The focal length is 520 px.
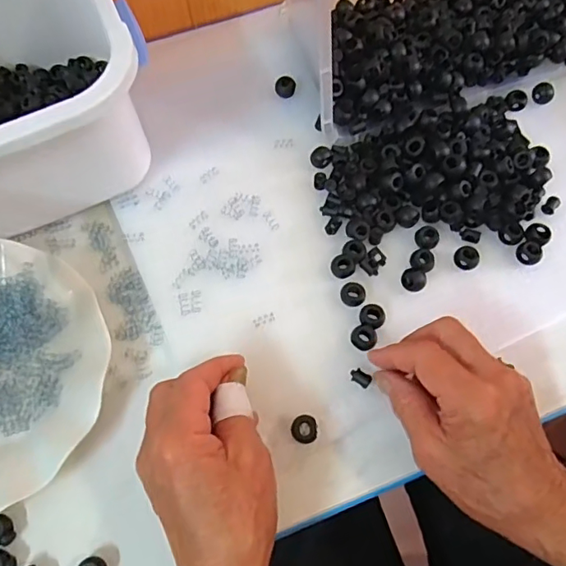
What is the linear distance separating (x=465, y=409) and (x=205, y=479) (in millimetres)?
139

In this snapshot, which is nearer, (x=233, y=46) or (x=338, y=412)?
(x=338, y=412)

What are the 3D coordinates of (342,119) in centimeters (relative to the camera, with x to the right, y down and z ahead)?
(4.8, -13.2, 42.0)

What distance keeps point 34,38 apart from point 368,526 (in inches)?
20.63

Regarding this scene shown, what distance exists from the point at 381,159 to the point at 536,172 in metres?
0.120

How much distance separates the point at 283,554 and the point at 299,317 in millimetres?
226

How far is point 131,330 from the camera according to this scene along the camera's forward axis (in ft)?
1.263

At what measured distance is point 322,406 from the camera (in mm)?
355

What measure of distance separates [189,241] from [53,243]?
0.363ft

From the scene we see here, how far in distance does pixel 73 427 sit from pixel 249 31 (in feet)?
1.211

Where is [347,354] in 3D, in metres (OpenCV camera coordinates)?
(0.045, 0.049, 0.362)

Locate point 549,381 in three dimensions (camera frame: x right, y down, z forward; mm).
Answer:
(187, 69, 368)

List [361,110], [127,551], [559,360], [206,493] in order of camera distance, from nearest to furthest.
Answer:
[206,493]
[127,551]
[559,360]
[361,110]

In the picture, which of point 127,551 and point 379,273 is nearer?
point 127,551

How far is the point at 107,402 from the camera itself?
0.367m

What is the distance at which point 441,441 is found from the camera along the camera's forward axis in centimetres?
29.3

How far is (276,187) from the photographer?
419mm

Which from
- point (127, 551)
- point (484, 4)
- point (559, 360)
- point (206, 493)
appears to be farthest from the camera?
point (484, 4)

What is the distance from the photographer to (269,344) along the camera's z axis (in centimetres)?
36.9

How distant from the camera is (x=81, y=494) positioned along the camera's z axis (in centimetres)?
34.2

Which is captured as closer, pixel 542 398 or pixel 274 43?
pixel 542 398

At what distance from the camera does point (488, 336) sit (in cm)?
37.6

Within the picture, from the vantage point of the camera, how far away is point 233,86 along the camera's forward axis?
17.88 inches
